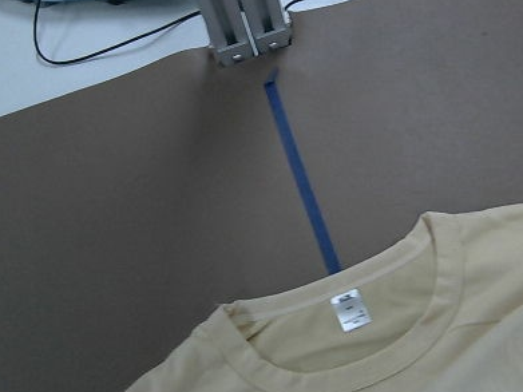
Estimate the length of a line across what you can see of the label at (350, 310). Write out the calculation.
Actual span: about 2.5 cm
Endpoints: (343, 294), (358, 327)
Apparent span = sqrt((358 - 343)^2 + (327 - 294)^2) = 36 px
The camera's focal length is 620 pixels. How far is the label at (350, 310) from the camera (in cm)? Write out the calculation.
Distance from the camera = focal length * actual span / apparent span = 620 * 2.5 / 36 = 43.1 cm
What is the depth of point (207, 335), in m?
0.441
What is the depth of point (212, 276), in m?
0.460
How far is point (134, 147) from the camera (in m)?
0.514
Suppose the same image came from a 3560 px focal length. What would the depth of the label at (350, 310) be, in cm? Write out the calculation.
Distance from the camera = focal length * actual span / apparent span = 3560 * 2.5 / 36 = 247.2 cm
